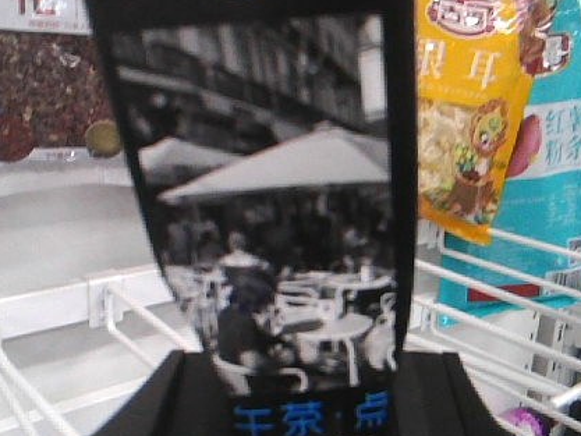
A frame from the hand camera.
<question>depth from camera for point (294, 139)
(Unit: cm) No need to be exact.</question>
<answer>Its depth is about 7 centimetres.</answer>
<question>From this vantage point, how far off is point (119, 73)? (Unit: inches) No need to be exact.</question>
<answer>Somewhere near 3 inches.</answer>
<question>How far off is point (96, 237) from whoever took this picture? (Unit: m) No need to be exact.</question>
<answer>The depth is 0.53 metres.</answer>
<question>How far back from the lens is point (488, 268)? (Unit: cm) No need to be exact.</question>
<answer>71 centimetres or so.</answer>
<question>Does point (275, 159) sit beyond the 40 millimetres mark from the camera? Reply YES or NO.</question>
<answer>YES</answer>
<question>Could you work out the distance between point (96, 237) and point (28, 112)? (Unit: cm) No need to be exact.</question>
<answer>They're about 16 centimetres apart.</answer>
